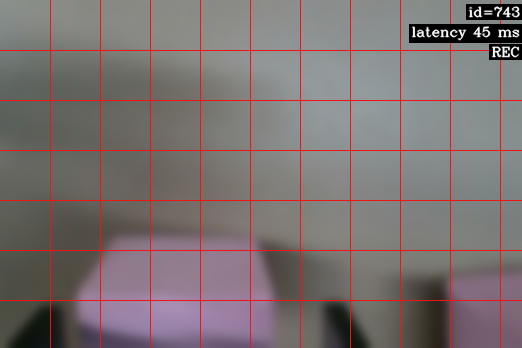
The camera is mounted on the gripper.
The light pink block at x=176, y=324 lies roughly 0.03 m from the fingertips.
